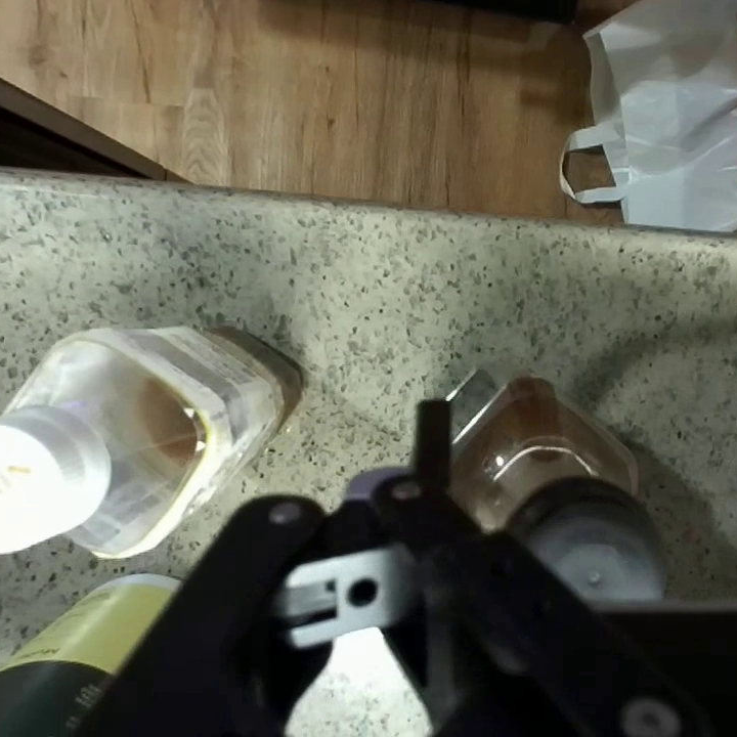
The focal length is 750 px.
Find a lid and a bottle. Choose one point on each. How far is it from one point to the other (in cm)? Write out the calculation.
Lid: pixel (16, 484), depth ≈ 16.6 cm
Bottle: pixel (148, 407), depth ≈ 21.0 cm
Offset across the image ≈ 1.8 cm
Depth offset = 21.0 − 16.6 = 4.4 cm
Straight-line distance = √(offset across the image² + depth offset²) = √(1.8² + 4.4²) = 4.8 cm
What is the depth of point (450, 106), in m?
1.20
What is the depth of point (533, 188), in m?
1.22
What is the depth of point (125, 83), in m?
1.17
